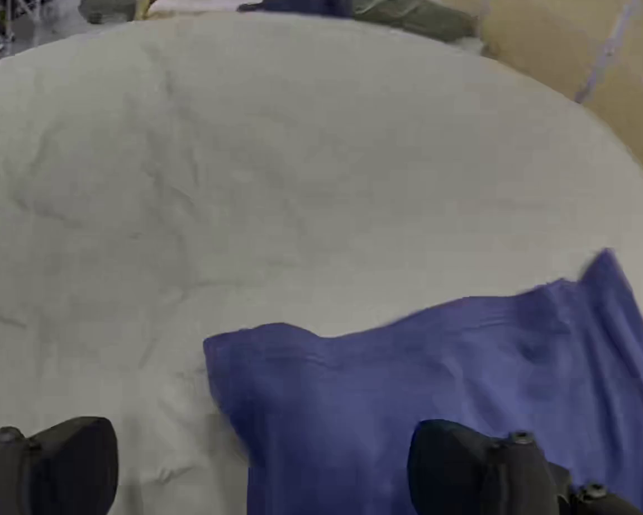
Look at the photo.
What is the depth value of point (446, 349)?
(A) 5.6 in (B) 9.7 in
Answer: (A)
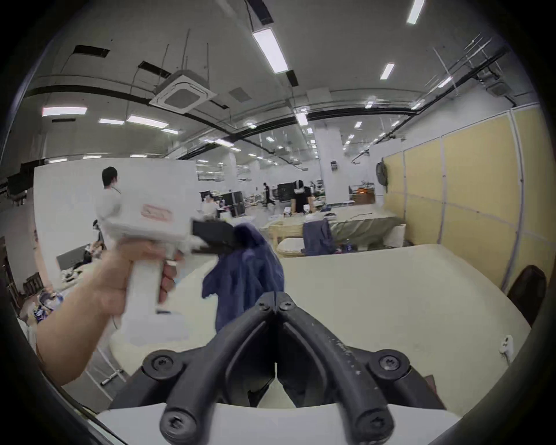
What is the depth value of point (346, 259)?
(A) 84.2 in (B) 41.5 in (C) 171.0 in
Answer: (B)
